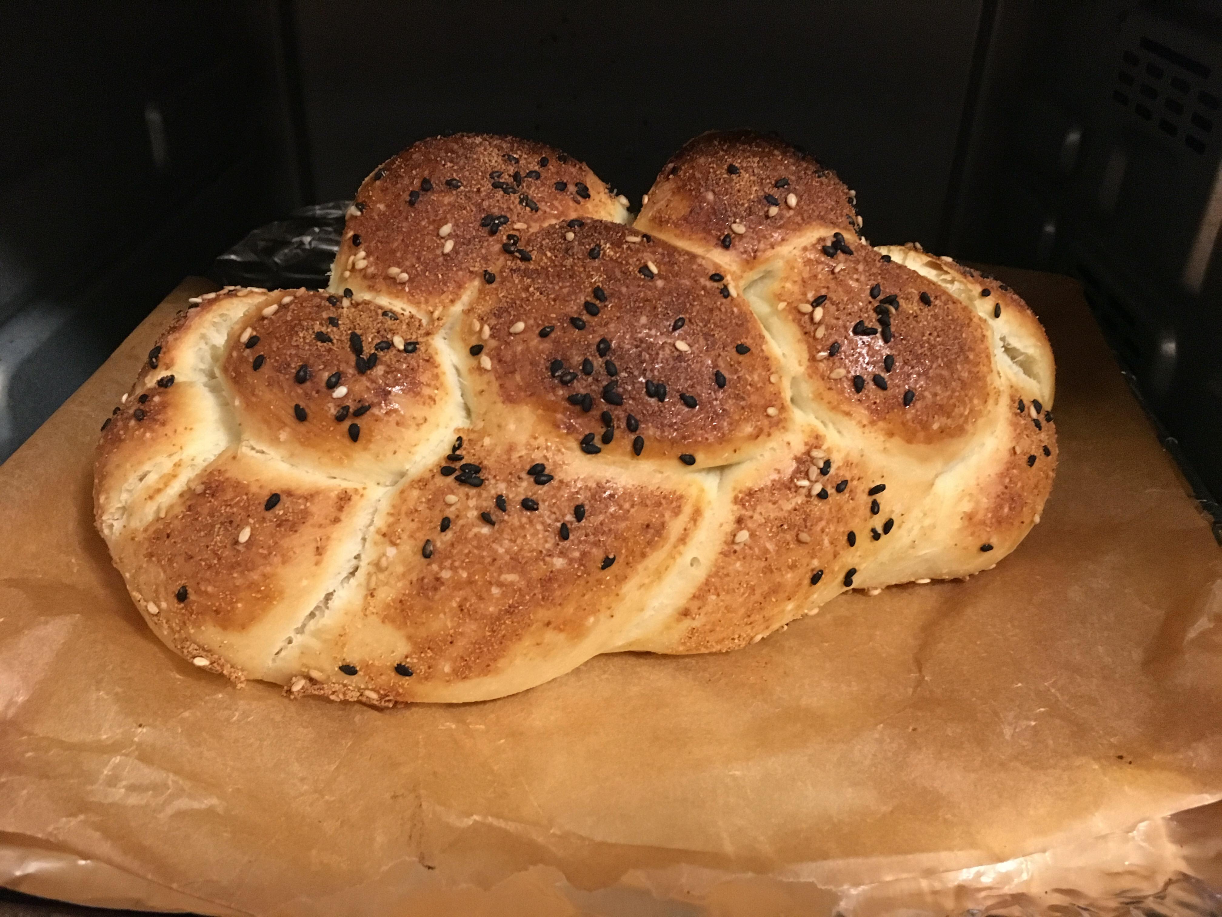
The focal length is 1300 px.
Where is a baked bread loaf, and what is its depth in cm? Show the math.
Pixel: (571, 426)
Edge pixels: (101, 499), (1047, 352)
Size in the image = sqrt((1047 - 101)^2 + (499 - 352)^2) = 957 px
Actual size: about 24.0 cm
Distance from the camera = focal length * actual size / size in the image = 1300 * 24.0 / 957 = 32.6 cm
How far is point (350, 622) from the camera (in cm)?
31.3
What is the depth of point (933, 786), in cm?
30.6
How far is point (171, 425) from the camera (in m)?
0.33
